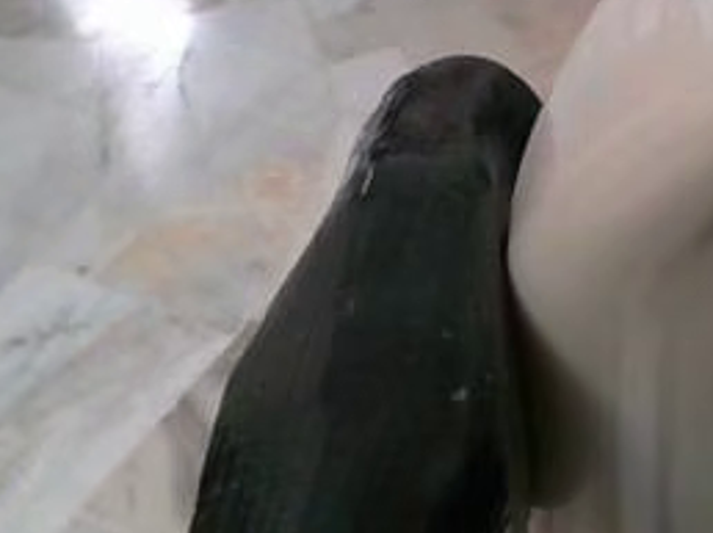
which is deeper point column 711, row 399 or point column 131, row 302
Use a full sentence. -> Of point column 711, row 399 and point column 131, row 302, the more distant from the viewpoint is point column 131, row 302.
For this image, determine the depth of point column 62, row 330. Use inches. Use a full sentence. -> In this image, the depth of point column 62, row 330 is roughly 48 inches.
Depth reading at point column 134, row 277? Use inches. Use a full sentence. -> Looking through the camera, point column 134, row 277 is about 50 inches away.
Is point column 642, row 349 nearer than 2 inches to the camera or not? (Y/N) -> N
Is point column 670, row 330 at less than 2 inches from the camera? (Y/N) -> N
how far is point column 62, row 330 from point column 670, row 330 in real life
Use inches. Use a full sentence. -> distance from point column 670, row 330 to point column 62, row 330 is roughly 48 inches
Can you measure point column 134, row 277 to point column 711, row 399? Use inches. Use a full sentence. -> Point column 134, row 277 and point column 711, row 399 sit about 48 inches from each other.
